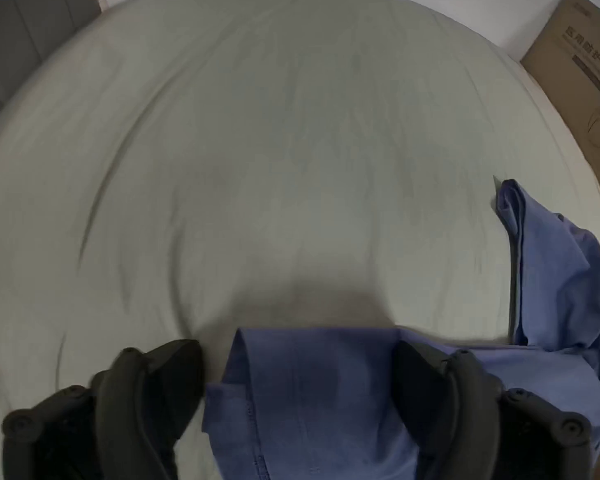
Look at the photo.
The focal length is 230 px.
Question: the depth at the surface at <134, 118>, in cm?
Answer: The surface at <134, 118> sits about 11.7 cm away.

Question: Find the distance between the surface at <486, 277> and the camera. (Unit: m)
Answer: 0.102 m from the camera.

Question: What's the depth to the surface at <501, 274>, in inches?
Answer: I'd estimate 4.1 in.

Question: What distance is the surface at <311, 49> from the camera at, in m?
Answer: Its depth is about 0.154 m.

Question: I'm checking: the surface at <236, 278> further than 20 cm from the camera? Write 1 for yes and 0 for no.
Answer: 0

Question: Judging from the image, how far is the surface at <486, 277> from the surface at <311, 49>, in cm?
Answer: Approximately 21.0 cm.

